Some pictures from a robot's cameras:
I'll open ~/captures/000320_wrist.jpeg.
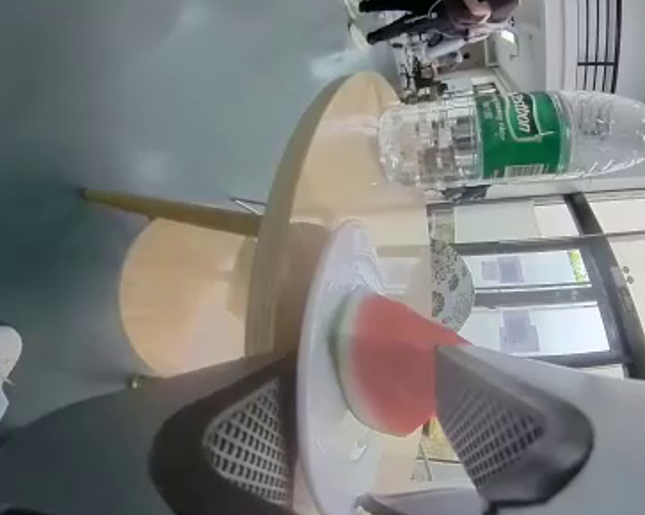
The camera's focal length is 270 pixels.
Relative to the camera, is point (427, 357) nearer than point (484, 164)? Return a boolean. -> true
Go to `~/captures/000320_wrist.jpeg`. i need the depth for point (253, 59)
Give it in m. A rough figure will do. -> about 1.02 meters
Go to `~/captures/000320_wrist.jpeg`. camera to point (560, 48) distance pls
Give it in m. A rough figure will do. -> about 1.94 meters
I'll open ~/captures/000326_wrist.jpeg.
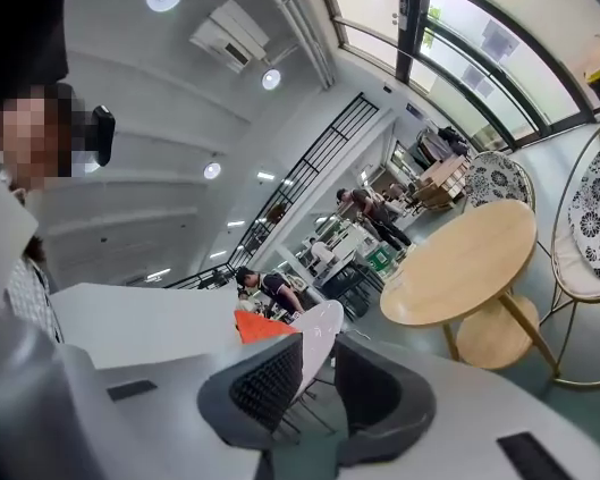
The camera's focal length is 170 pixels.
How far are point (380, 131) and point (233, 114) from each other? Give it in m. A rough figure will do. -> about 3.70 meters
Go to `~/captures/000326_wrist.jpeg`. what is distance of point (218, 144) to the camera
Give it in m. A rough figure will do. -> about 4.22 meters
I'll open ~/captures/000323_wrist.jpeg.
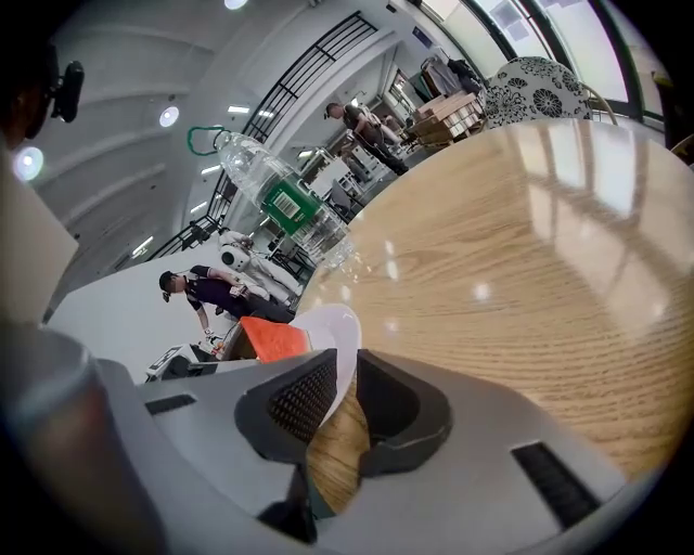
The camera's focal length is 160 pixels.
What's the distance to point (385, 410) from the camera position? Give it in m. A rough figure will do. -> about 0.07 meters
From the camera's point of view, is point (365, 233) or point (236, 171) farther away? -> point (365, 233)
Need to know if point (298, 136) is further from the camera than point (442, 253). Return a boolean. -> true
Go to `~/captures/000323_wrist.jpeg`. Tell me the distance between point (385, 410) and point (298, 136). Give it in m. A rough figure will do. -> about 4.72 meters
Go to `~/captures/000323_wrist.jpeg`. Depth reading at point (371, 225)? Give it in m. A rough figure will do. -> about 0.30 meters
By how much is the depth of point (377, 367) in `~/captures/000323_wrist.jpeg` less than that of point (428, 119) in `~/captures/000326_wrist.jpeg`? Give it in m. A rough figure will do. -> 2.33 meters
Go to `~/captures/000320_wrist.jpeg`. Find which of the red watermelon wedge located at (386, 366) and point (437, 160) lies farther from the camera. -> point (437, 160)
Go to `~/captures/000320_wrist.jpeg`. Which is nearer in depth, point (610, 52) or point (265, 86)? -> point (265, 86)
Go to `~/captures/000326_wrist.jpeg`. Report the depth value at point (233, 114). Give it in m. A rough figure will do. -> about 3.80 meters
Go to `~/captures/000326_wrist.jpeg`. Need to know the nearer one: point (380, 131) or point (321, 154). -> point (380, 131)
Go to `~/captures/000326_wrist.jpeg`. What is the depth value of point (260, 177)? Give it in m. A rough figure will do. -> about 5.17 meters
